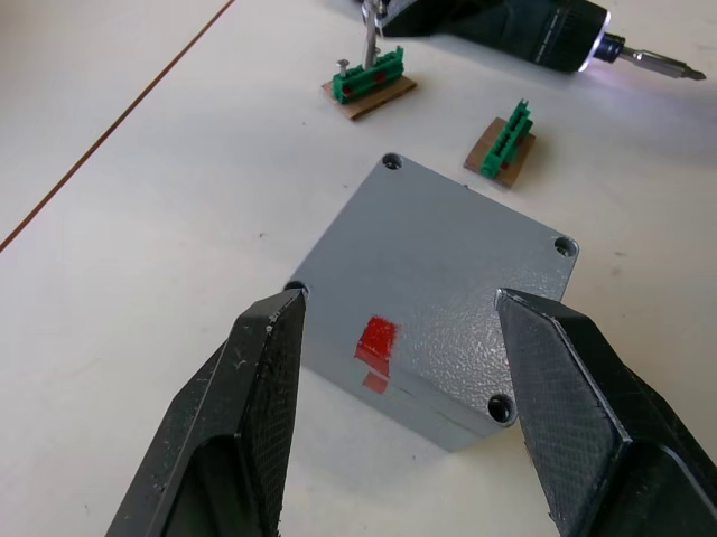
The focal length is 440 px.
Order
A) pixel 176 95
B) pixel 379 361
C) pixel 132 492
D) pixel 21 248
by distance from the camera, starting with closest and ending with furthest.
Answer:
pixel 132 492 < pixel 379 361 < pixel 21 248 < pixel 176 95

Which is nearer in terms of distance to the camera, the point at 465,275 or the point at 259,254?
the point at 465,275

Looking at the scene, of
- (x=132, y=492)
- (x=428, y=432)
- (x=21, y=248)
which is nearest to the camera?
(x=132, y=492)

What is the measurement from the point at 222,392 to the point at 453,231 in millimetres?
104

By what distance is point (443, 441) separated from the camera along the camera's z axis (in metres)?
0.157

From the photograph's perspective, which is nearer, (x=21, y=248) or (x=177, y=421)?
(x=177, y=421)

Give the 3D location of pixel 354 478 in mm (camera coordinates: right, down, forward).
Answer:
(-2, 77, 160)

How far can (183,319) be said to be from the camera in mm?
185

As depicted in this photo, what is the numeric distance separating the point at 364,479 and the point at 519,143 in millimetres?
182

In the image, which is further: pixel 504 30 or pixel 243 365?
pixel 504 30

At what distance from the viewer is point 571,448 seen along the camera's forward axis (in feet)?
0.216

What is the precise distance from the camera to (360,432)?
0.168 m

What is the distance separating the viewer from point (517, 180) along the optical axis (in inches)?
9.31

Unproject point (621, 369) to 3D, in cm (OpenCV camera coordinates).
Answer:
(3.9, 1.5, 6.4)

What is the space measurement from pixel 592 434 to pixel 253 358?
50 millimetres

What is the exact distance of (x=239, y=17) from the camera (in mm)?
287

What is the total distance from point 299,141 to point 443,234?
0.406 ft

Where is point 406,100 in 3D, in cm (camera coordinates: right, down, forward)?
(2.8, -10.0, 26.1)

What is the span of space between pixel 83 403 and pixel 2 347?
4.3 centimetres

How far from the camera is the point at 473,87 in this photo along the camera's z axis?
271 millimetres

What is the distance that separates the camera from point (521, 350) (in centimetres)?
8.8

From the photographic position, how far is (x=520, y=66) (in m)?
0.285

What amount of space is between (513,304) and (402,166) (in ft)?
0.277
